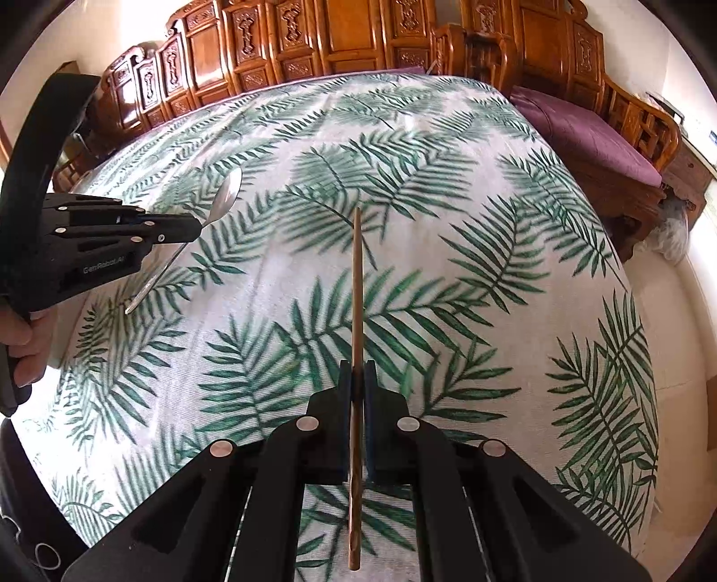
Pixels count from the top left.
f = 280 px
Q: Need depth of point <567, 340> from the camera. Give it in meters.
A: 0.133
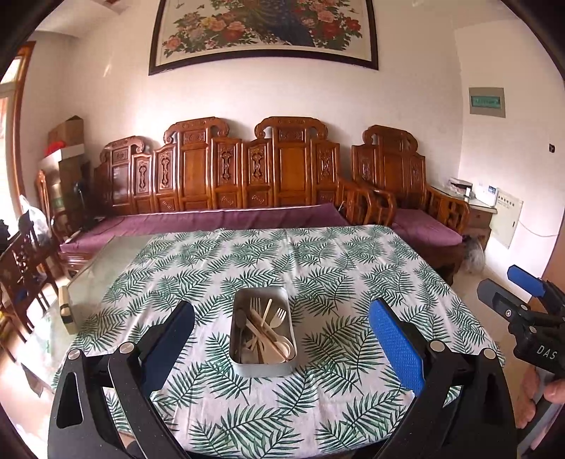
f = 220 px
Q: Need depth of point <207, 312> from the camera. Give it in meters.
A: 0.499
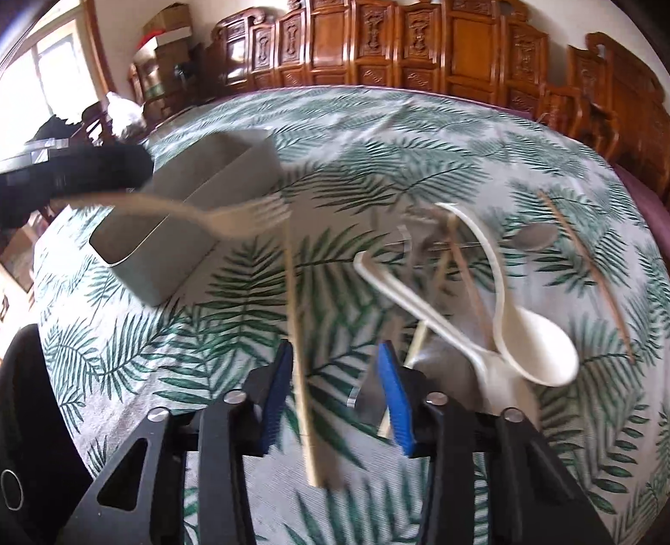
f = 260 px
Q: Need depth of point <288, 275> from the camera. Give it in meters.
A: 0.185
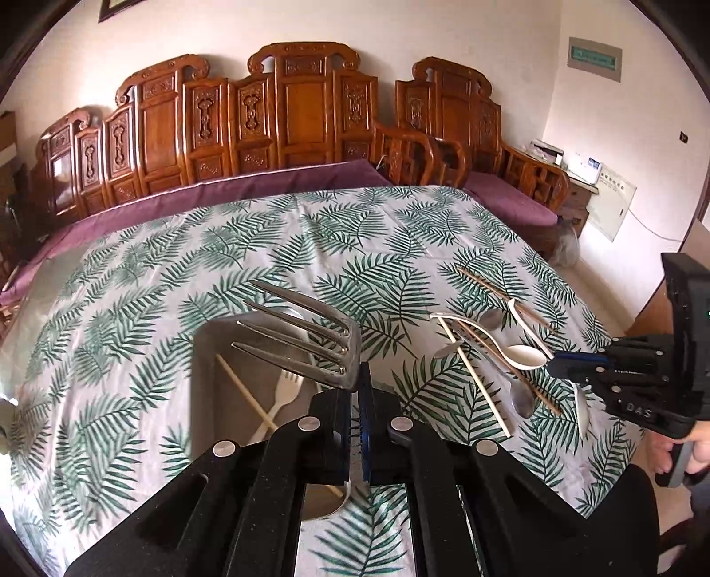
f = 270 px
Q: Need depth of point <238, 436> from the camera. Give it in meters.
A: 0.230
